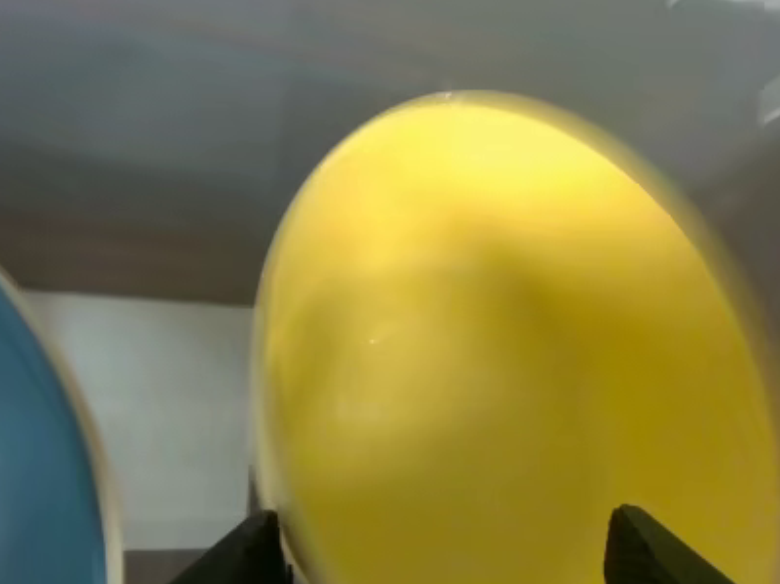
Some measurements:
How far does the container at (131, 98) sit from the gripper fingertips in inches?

7.2 inches

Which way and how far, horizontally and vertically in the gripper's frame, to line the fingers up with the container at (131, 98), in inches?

left by 4.1 inches and up by 1.8 inches

